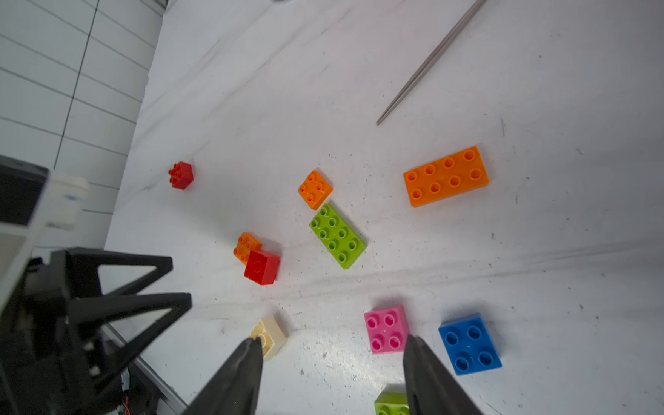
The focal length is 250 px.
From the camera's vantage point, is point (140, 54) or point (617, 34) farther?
point (140, 54)

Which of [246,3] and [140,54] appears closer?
[246,3]

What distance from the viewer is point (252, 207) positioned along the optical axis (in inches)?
13.92

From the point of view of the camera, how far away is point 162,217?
471 millimetres

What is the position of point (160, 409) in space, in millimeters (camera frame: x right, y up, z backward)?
(-254, -280, -378)

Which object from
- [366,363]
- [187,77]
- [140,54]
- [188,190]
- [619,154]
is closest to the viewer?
[619,154]

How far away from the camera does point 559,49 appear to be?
0.202m

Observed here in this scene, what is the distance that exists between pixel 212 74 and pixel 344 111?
31.4 cm

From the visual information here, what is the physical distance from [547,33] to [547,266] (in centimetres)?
17.8

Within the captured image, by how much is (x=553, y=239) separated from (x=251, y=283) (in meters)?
0.311

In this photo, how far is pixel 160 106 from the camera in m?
0.556

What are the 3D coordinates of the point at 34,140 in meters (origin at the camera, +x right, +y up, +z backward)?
(-0.608, 0.127, -0.519)

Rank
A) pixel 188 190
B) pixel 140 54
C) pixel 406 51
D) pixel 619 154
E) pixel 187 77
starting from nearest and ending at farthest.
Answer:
1. pixel 619 154
2. pixel 406 51
3. pixel 188 190
4. pixel 187 77
5. pixel 140 54

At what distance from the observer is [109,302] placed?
17.9 centimetres

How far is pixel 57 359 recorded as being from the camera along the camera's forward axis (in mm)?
160

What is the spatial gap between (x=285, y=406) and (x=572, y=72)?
0.388 meters

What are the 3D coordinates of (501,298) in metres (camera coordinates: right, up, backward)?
(0.130, -0.065, -0.194)

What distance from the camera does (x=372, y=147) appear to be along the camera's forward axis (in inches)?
10.78

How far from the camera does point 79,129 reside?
571mm

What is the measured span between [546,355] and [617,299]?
0.056 metres

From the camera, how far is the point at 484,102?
22.4cm

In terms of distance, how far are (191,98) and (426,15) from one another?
0.437 m

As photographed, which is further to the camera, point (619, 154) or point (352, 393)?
point (352, 393)
